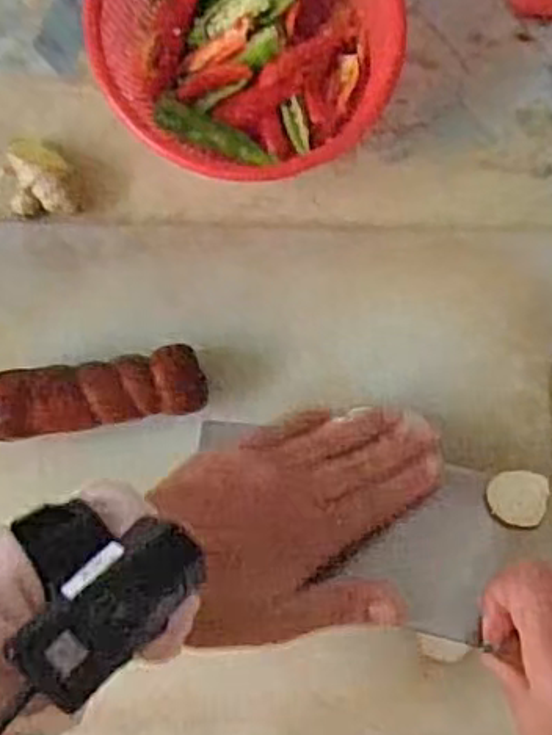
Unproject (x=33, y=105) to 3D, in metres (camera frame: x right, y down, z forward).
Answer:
(-0.144, -0.156, 0.571)

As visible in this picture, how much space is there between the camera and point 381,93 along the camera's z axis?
0.53 metres

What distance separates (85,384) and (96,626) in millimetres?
202

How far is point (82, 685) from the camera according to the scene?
1.004 feet

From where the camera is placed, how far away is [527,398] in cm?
52.4

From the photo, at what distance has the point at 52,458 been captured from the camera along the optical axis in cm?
51.3

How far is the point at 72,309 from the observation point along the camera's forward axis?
535mm

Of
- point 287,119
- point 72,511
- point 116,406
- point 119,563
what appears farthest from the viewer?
point 287,119

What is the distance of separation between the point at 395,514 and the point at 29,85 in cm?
34.4

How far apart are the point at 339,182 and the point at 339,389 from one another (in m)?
0.13

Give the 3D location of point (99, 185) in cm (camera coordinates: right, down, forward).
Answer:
(-10.4, -10.8, 56.2)

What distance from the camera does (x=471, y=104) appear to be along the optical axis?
563mm

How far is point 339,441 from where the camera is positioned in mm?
463

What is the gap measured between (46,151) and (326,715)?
1.176 ft

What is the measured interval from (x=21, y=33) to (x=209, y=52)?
12.0 cm

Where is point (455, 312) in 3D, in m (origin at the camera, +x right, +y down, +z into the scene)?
(0.108, -0.033, 0.539)

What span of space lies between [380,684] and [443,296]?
0.23 m

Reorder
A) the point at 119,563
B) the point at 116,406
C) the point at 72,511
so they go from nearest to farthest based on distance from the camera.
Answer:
the point at 119,563
the point at 72,511
the point at 116,406

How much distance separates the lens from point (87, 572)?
1.051 ft

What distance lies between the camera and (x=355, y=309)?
53.9 cm

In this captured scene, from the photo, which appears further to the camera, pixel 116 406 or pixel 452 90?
pixel 452 90

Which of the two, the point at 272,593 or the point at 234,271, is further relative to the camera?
the point at 234,271

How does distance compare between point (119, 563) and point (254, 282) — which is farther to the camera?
point (254, 282)
